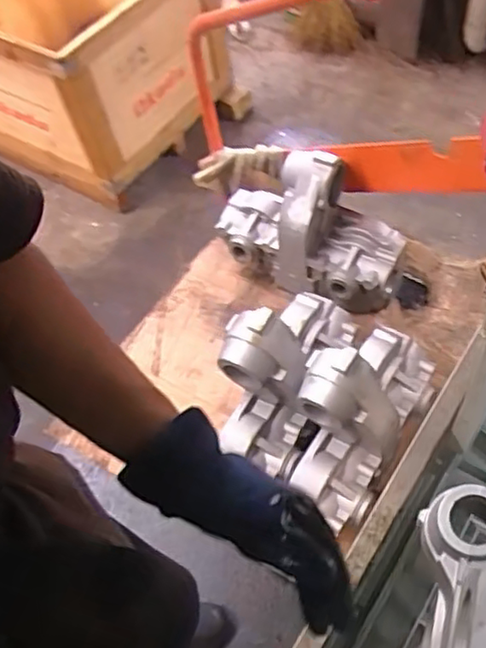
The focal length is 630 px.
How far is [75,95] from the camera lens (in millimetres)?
2292

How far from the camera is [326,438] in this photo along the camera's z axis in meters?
1.21

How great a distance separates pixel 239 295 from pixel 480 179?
2.089 feet

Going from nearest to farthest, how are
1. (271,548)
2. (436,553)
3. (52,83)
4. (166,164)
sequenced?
(271,548)
(436,553)
(52,83)
(166,164)

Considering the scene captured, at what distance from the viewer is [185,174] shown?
2.65 meters

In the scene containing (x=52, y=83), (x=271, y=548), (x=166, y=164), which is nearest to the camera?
(x=271, y=548)

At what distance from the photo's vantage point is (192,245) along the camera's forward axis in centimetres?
255.1

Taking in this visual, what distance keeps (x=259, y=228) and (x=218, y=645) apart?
3.012ft

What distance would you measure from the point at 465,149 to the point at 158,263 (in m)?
1.42

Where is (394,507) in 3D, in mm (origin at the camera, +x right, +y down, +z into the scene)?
(244, 294, 959)

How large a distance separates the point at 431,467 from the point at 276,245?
643 mm

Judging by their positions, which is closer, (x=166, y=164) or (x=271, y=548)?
(x=271, y=548)

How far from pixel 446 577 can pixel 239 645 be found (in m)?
0.54

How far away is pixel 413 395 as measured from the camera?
1.26 meters

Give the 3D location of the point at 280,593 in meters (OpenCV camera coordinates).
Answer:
(0.080, 0.536, 1.216)

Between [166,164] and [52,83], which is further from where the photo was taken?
[166,164]

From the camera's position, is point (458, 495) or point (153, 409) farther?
point (458, 495)

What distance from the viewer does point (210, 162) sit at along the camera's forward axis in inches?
67.80

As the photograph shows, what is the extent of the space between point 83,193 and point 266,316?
59.77 inches

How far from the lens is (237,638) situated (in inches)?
46.02

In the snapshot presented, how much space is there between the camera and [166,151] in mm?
2643

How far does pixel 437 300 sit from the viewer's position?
4.969ft

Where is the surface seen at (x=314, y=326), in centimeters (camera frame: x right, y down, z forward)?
(16.2, 0.9, 135.9)
